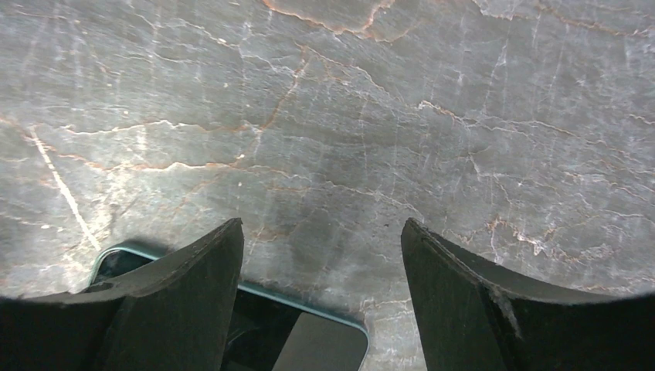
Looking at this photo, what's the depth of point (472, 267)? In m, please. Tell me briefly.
In camera coordinates, point (472, 267) has a depth of 0.089m.
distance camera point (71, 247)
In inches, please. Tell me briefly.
The estimated depth of point (71, 247) from the camera is 6.6in.
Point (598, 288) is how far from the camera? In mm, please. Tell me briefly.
Along the camera's viewing axis, point (598, 288) is 203mm out.
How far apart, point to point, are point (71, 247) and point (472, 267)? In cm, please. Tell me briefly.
As the crow flies, point (71, 247) to point (472, 267) is 18.7cm.
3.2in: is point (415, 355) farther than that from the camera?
Yes
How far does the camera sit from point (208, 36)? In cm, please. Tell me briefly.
Point (208, 36) sits 16.7cm from the camera.
